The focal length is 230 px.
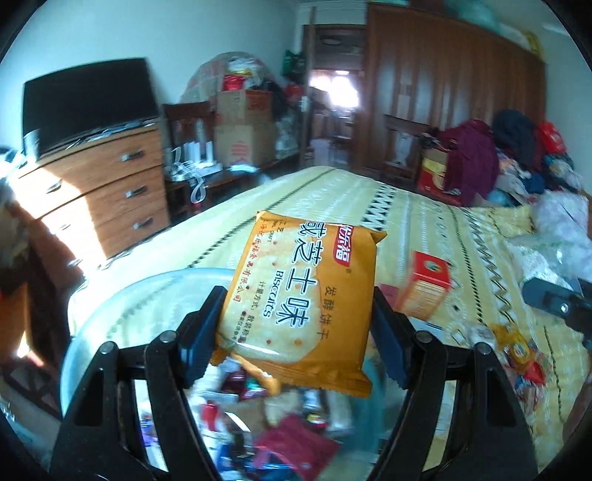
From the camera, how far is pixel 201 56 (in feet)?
4.002

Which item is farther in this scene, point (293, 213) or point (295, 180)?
point (295, 180)

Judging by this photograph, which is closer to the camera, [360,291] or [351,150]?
[360,291]

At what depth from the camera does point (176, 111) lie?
122.4 cm

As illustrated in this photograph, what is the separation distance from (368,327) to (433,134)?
6.159 feet

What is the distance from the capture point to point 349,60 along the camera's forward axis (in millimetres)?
3047

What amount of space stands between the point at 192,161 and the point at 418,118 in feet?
6.057

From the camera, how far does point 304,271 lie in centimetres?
10.2

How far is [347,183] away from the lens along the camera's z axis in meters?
1.100

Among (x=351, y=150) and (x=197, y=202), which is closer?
(x=197, y=202)

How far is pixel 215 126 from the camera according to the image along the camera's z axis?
1.487 m

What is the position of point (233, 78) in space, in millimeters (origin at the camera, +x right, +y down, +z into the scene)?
(-450, -1216, 1405)

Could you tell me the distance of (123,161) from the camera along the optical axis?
2.517ft

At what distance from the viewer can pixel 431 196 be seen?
4.711 ft

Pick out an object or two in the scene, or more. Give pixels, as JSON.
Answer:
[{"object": "clear tub", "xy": [111, 318]}]

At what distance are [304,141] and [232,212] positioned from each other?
1664mm

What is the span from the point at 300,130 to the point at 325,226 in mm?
2196

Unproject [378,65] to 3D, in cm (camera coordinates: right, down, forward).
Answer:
(77.4, -152.4, 150.2)
